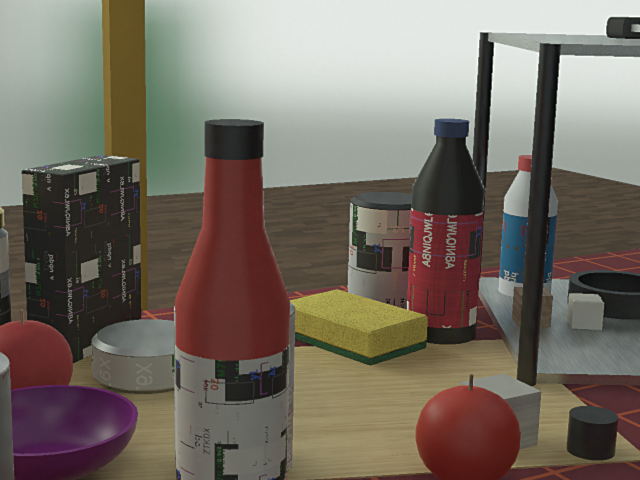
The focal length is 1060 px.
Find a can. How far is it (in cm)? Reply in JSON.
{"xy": [380, 246], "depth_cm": 99.0}
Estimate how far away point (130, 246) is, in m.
0.910
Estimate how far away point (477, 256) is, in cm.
92.7
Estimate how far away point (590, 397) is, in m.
0.816
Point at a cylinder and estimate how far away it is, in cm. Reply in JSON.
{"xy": [592, 433], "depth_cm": 69.5}
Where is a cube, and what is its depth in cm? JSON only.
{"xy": [585, 311], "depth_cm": 94.9}
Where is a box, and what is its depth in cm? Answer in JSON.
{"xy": [82, 246], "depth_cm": 85.0}
